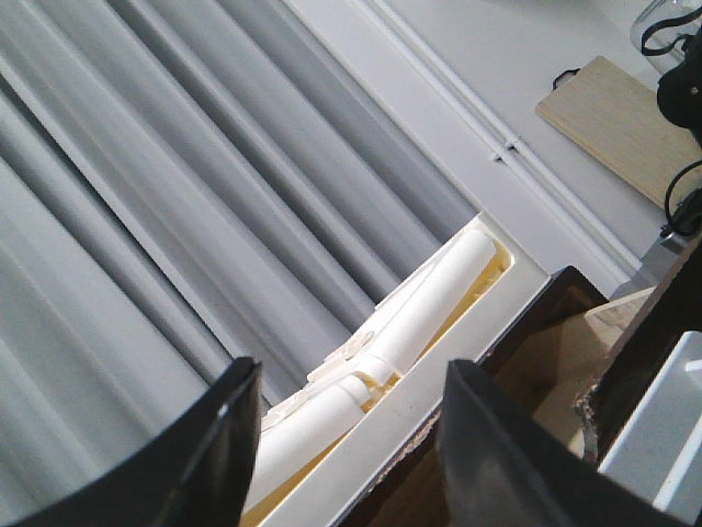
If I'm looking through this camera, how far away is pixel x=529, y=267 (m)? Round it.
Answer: 0.40 m.
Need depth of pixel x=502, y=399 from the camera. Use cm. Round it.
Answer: 9 cm.
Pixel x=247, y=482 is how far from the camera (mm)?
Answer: 103 mm.
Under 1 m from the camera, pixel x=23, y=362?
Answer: Yep.
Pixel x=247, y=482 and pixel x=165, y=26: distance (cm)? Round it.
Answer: 108 cm.
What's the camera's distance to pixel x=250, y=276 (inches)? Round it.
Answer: 35 in.
